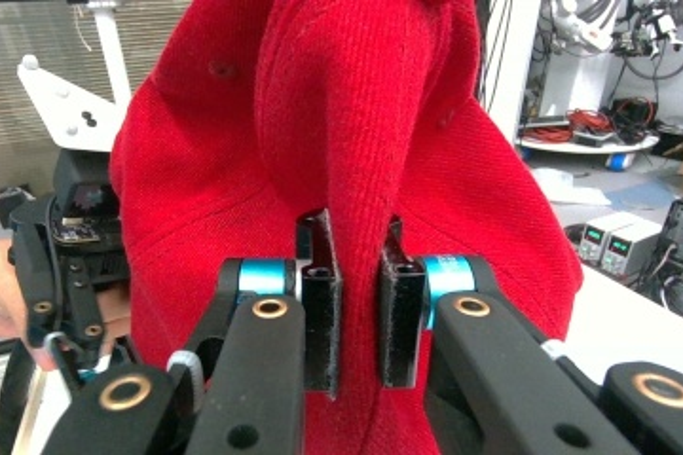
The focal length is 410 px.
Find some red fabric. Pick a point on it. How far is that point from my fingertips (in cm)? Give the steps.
Where the fingertips would meet: at (334, 251), depth ≈ 11.2 cm
Red fabric: at (306, 110), depth ≈ 10.0 cm
Ahead = object depth - fingertip depth = 10.0 - 11.2 = -1.2 cm
Right of the fingertips ≈ -0.8 cm
Down from the fingertips ≈ -3.5 cm
Distance = √(ahead² + right² + down²) = √((-1.2)² + (-0.8)² + (-3.5)²) = 3.8 cm
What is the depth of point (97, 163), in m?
0.184
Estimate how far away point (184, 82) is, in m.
0.133
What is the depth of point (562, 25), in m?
2.375
